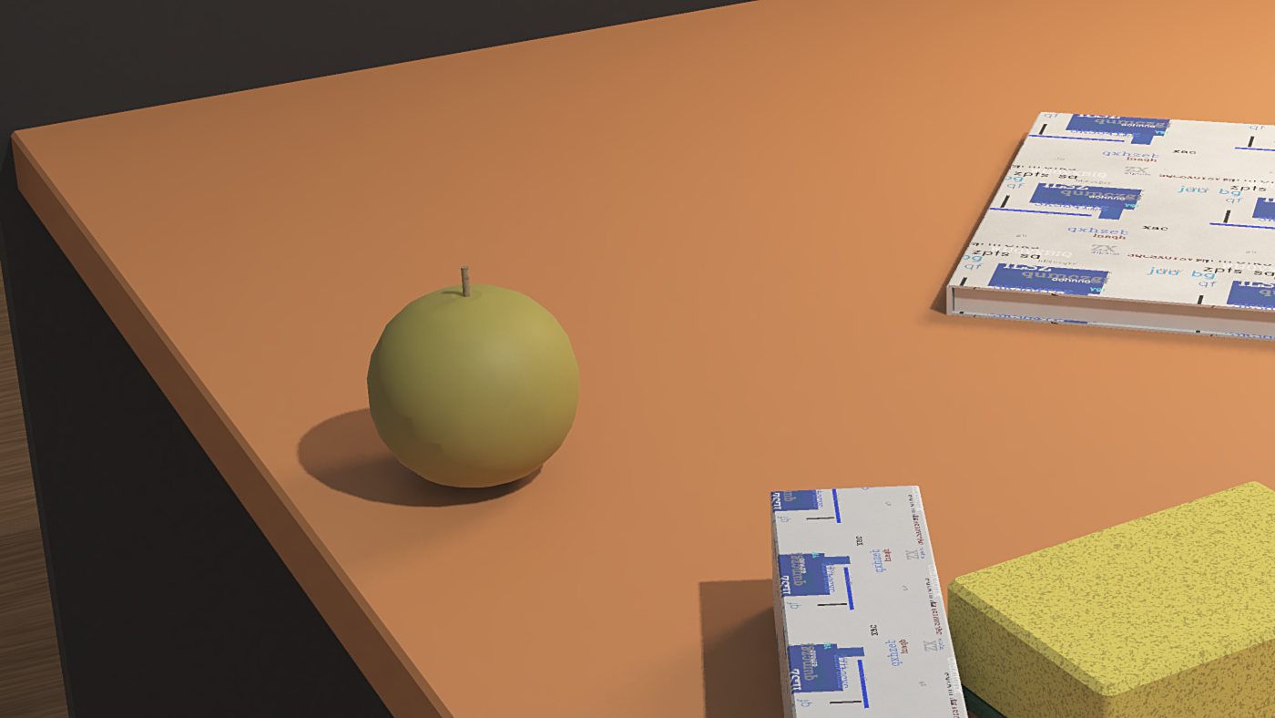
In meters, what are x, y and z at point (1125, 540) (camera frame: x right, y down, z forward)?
(0.139, 0.052, 0.786)

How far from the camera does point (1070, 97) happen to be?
49.27 inches

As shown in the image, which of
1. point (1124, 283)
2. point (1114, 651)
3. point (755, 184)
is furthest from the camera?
point (755, 184)

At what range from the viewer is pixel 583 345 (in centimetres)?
102.2

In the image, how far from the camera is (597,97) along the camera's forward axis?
128.3 centimetres

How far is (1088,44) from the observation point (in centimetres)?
132.2

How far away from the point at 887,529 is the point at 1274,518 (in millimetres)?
112

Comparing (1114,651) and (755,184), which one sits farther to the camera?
(755,184)

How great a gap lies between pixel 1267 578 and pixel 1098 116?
45.9 centimetres

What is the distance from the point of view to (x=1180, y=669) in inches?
28.51

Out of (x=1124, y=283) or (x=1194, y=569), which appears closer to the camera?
(x=1194, y=569)

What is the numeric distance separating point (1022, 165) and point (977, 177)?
29 mm

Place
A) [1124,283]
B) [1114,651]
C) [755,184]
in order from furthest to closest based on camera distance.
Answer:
[755,184]
[1124,283]
[1114,651]

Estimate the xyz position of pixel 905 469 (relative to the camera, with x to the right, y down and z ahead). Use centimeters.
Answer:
(8.9, 3.7, 91.7)

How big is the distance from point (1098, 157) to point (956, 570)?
0.34 m

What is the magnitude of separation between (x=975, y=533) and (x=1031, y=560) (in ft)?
0.32

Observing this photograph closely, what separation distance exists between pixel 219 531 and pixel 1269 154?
0.56m

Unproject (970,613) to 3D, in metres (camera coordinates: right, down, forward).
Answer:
(0.092, 0.070, 0.763)

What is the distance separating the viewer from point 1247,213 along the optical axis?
1080 millimetres

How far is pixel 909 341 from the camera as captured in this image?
101.3 centimetres

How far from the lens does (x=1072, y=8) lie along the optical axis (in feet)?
4.51

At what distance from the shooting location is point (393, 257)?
1111 mm
